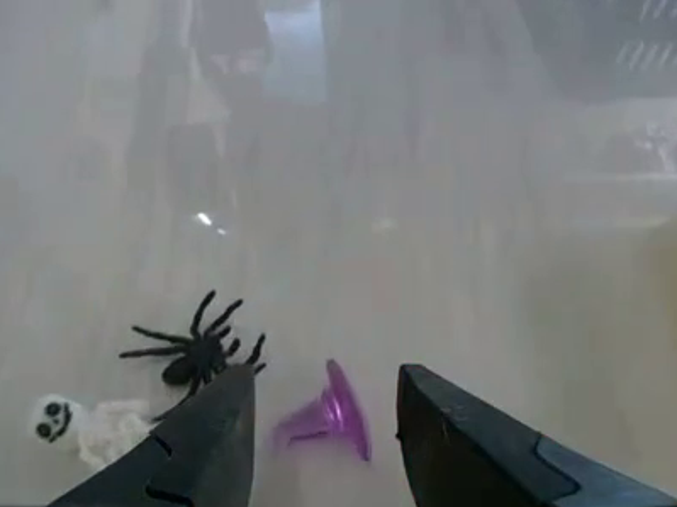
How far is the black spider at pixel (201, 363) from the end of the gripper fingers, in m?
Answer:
0.042 m.
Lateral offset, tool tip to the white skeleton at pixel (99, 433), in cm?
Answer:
Left: 5.2 cm.
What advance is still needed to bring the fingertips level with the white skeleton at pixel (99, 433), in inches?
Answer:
0.3 in.
